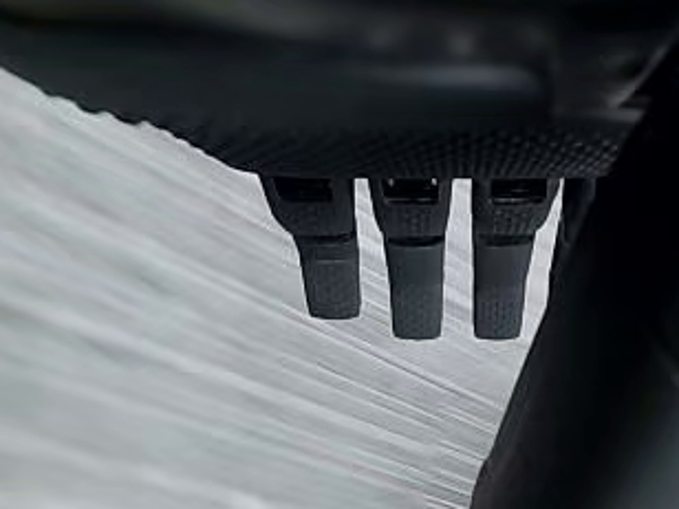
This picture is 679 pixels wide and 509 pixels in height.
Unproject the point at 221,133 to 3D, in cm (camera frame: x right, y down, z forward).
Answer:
(-1.1, -1.1, 7.1)

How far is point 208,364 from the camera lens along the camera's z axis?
2.118 feet

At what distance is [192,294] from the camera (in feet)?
2.120

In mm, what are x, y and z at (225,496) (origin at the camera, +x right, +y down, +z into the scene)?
(-111, 237, 642)

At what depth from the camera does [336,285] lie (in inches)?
6.66

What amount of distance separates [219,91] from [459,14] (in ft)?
0.072

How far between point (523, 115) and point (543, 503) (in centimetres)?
3.4

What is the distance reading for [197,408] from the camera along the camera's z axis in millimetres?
636

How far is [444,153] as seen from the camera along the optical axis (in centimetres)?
7.2

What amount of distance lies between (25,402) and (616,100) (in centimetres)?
59.7

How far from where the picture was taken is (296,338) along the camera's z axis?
0.698 m

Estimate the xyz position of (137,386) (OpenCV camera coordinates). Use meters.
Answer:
(-0.177, 0.120, 0.612)

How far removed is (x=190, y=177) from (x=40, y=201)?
126 millimetres

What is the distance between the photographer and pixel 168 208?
25.41 inches

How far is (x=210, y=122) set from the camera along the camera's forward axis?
0.224 feet

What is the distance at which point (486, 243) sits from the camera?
156 millimetres

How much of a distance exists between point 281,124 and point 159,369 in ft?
1.933

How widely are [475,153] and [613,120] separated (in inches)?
0.67
